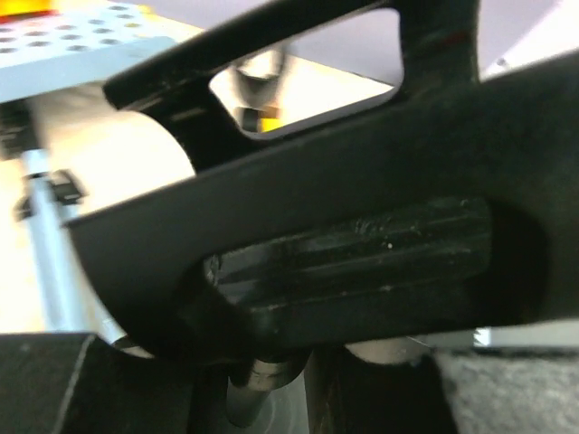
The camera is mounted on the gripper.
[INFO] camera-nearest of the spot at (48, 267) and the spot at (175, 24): the spot at (48, 267)
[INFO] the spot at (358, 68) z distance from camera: 70.9 centimetres
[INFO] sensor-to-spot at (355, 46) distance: 68.8 centimetres
